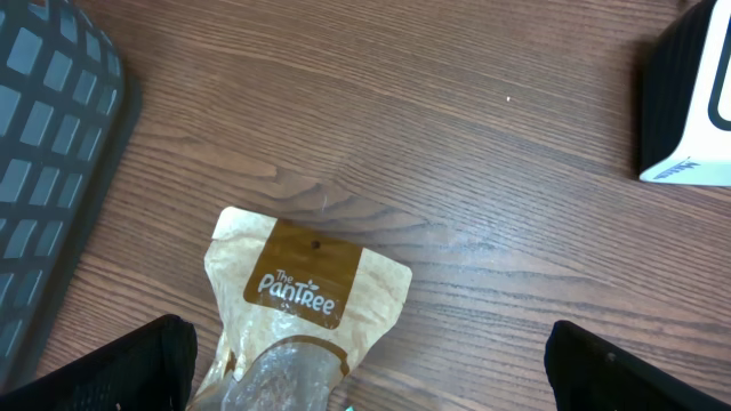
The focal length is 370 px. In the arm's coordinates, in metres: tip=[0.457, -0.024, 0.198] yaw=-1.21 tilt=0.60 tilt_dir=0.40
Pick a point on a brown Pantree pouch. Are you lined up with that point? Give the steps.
Brown Pantree pouch: at (311, 291)
Where the gripper would land if lowered straight down: (371, 288)
Gap right in the picture ≈ -0.041 m
Gap up in the picture ≈ -0.001 m
Picture right, in the arm's axes = (cos(yaw), sin(yaw)) = (cos(-1.21), sin(-1.21)) = (0.353, -0.936)
Picture up, in the arm's axes = (-sin(yaw), cos(yaw)) = (0.936, 0.353)
Move = gap right × picture right + gap up × picture up = -0.041 × (0.353, -0.936) + (-0.001) × (0.936, 0.353) = (-0.015, 0.038) m
Goal = tip + move = (0.457, -0.024) + (-0.015, 0.038) = (0.442, 0.014) m
Length of the move = √((-0.015)² + 0.038²) = 0.041 m
Lined up (within 0.02 m)? 0.041 ≥ 0.02, so no
